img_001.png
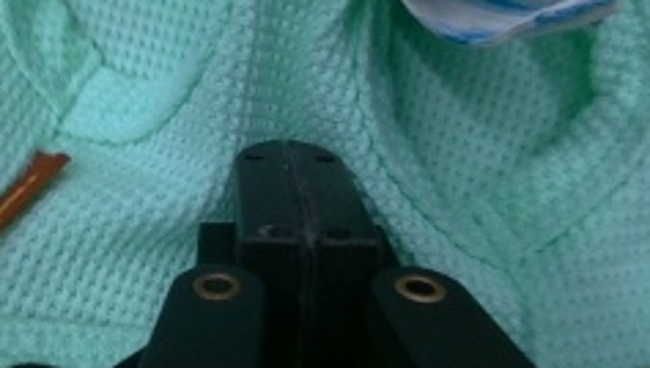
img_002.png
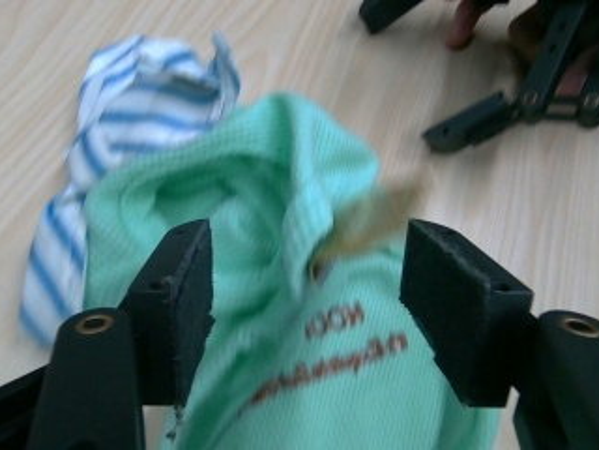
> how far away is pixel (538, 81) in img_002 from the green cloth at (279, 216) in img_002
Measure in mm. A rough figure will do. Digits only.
128
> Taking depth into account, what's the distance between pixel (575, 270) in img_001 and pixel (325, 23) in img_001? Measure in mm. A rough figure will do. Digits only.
55
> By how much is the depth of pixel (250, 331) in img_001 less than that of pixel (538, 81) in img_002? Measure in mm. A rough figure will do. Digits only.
120
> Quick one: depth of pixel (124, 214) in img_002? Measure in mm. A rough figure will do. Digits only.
163
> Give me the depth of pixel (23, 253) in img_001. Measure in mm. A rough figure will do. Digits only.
91
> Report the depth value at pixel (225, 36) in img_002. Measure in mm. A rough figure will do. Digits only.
232
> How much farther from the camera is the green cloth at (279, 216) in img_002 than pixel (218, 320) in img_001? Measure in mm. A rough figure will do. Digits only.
109
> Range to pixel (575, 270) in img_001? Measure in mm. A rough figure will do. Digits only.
100
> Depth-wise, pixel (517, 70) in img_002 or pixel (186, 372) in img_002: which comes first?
pixel (186, 372) in img_002
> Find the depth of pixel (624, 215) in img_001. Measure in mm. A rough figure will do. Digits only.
101
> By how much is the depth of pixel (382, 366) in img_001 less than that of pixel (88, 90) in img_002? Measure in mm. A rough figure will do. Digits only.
123
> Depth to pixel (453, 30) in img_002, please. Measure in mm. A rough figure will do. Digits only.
261
